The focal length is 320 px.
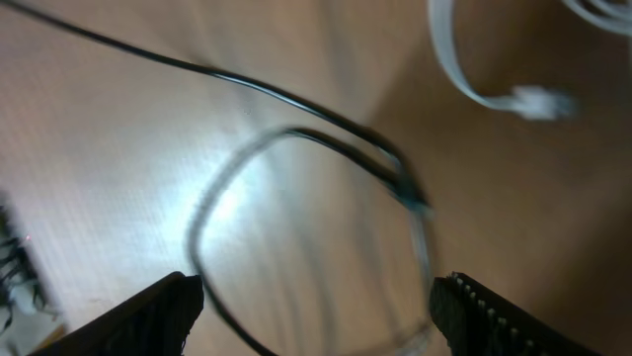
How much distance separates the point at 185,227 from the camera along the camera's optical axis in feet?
0.754

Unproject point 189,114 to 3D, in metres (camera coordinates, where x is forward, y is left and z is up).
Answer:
(0.210, 0.085, 0.042)

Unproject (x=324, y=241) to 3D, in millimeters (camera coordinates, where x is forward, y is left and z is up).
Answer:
(220, -4, -43)

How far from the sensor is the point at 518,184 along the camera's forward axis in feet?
0.650

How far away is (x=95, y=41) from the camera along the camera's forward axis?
20.6cm

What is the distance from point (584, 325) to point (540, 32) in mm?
193

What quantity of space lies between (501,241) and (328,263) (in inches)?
4.51

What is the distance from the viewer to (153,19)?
199 mm

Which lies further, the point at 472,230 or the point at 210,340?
the point at 210,340

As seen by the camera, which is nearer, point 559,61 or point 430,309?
point 559,61

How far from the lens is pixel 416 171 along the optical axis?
0.203 metres

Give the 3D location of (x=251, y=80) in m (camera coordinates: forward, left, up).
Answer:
(0.201, 0.042, 0.061)

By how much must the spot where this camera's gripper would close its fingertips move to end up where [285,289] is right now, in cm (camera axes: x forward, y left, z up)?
(13.7, 2.3, -4.6)

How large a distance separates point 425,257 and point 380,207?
0.047 meters

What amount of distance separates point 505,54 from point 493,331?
6.59 inches

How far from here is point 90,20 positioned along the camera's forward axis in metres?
0.203

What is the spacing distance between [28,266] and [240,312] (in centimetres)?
17.7

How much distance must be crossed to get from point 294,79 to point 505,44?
0.123 meters

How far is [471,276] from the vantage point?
0.215 metres

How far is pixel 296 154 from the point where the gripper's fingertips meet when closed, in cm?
12.4

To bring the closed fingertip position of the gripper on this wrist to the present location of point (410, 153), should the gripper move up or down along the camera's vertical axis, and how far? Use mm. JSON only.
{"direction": "up", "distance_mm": 49}

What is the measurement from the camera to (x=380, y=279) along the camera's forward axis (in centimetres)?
22.2

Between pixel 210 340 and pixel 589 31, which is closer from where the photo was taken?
pixel 589 31

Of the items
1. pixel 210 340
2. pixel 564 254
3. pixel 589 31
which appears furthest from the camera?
pixel 210 340

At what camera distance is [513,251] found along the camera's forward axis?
208mm

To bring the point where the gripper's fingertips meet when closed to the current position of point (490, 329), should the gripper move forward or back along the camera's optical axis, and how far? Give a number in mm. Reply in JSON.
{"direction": "back", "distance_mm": 23}

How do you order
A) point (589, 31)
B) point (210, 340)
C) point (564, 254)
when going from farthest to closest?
point (210, 340), point (564, 254), point (589, 31)
